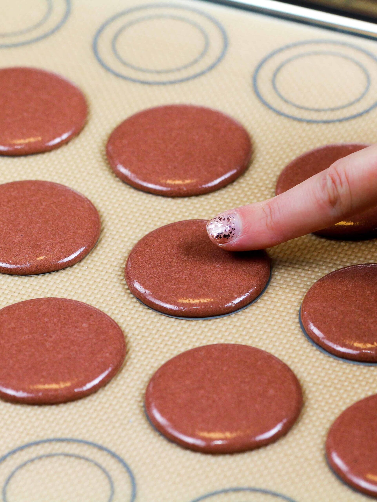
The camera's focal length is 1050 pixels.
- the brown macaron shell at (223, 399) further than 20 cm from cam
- yes
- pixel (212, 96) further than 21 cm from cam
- yes
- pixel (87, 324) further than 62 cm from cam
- no
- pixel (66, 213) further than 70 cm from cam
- no
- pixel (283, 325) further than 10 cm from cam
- yes
